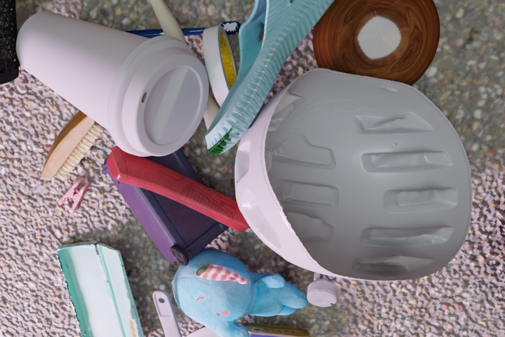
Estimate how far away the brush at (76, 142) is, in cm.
70.8
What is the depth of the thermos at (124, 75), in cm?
60.6
